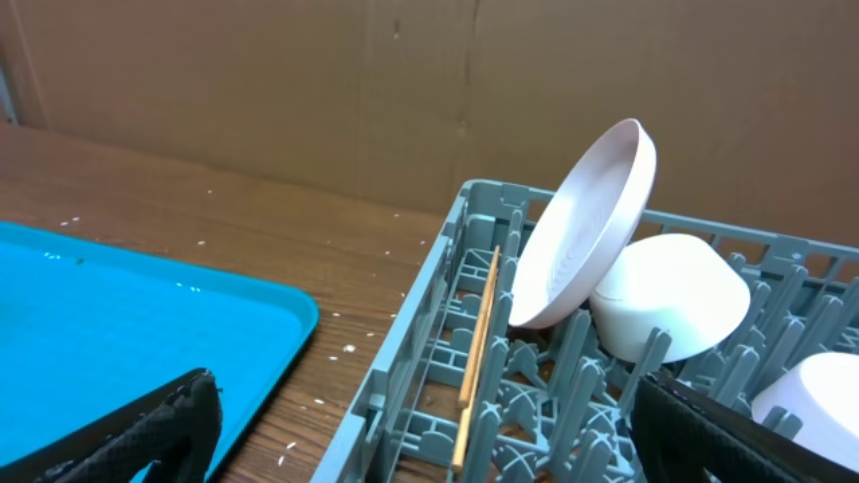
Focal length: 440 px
Projected onto the approach axis, the distance from the fingertips to the teal tray at x=121, y=317 comes to 23.8 centimeters.
Along the gripper's pointing direction, the white bowl at x=673, y=289 lies ahead of the fingertips by 19.7 centimeters.
Centering the tool tip on the teal tray at x=121, y=317 calls for a sideways translation of 26.5 centimeters to the left.
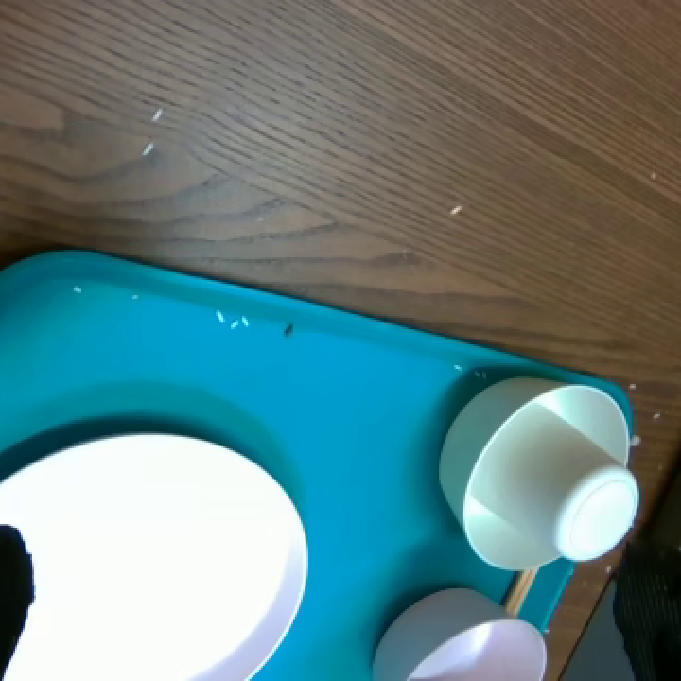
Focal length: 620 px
Projected onto the approach axis, the distance from the fingertips to the cup at x=456, y=640 comes to 18.0 centimeters.
Along the gripper's pointing direction, the teal tray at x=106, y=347 lies ahead of the fingertips by 17.8 centimeters.
Centering the tool tip on the small plate at x=157, y=521 calls for a sideways translation of 8.4 centimeters to the left.
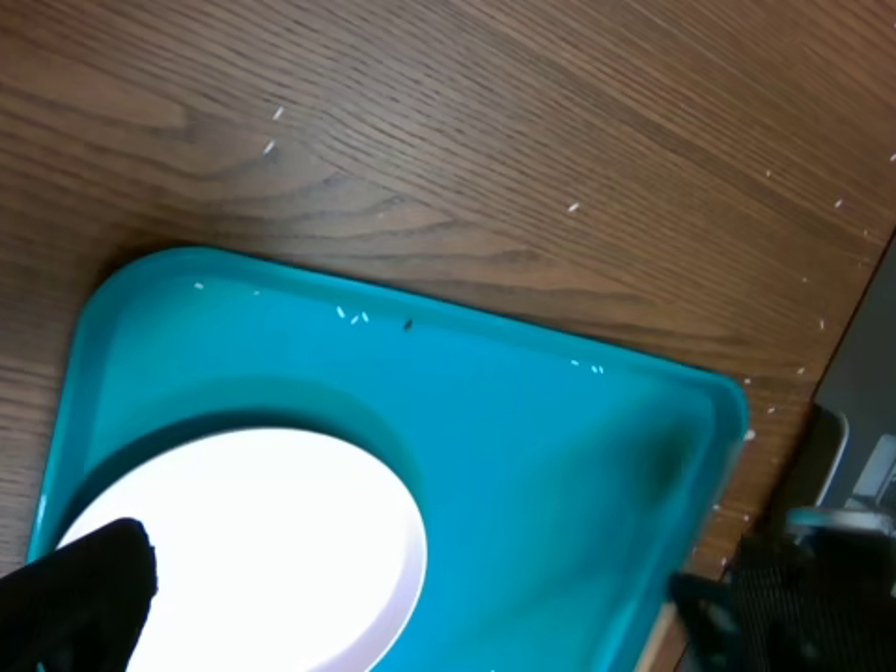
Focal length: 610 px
Projected onto the approach axis, the distance from the fingertips to the teal tray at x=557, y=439 comes to 23.8 centimeters.
Centering the tool tip on the teal tray calls for a sideways translation of 6.9 centimeters to the right.
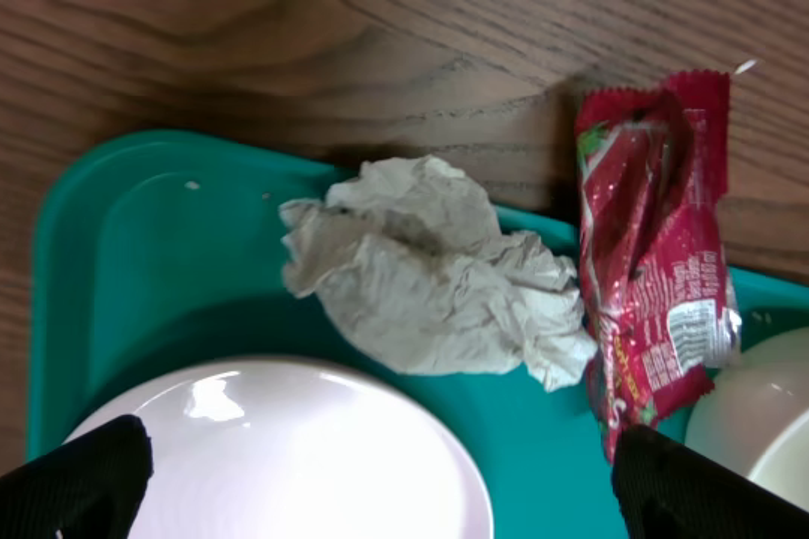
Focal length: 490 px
Projected onto the approach axis, the distance from the fingertips to the teal tray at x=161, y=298 comes to 8.8 centimeters.
Centering the tool tip on the white bowl at x=776, y=421 calls for a sideways translation of 14.1 centimeters to the right.
